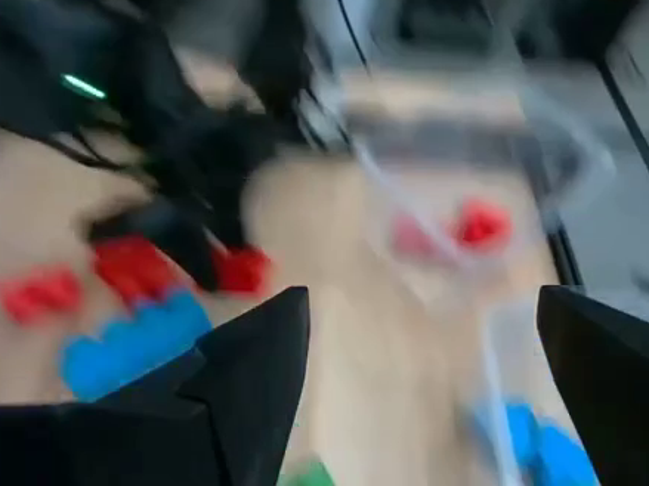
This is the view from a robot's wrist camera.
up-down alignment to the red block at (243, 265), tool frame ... down by 131 mm
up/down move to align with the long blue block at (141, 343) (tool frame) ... down by 209 mm
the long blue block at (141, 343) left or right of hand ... left
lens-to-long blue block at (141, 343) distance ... 446 mm
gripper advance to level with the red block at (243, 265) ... 289 mm
